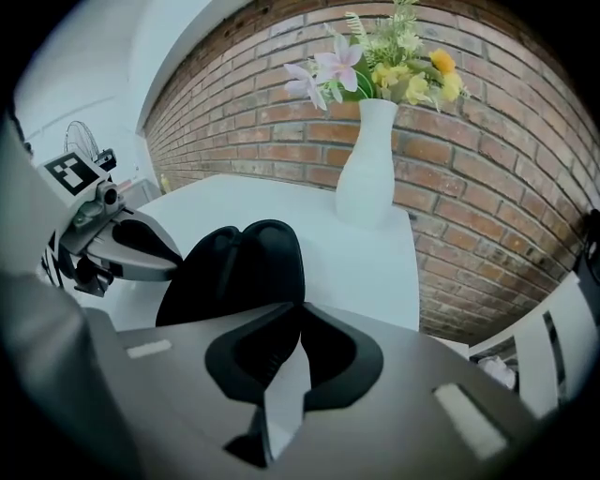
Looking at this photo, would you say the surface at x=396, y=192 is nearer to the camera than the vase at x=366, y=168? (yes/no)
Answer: No.
